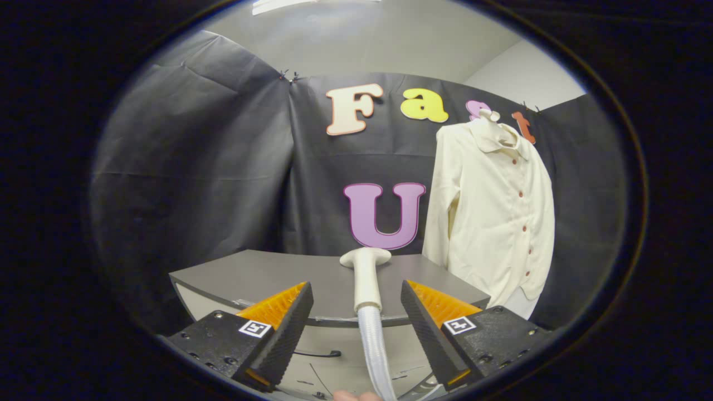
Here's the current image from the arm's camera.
- Is the camera closer to the point at (490, 227) than to the point at (366, 92)? Return a boolean.
- true
- Is the camera closer to the point at (411, 204) than to the point at (449, 305)? Return a boolean.
- false
- Is the camera closer to the point at (286, 201) than to the point at (290, 264)? Return a boolean.
- false
- Estimate the true distance between the point at (449, 305) and the point at (490, 227).
- Measured in 3D, the distance from the point at (449, 305) to the point at (490, 227) is 31.7 cm.
- From this vantage point, how far off is the point at (341, 223)?
- The camera sees the point at (341, 223) at a depth of 72.9 cm.
- Q: distance between the point at (286, 201) and the point at (290, 264)?
- The distance of the point at (286, 201) from the point at (290, 264) is about 35.5 cm.
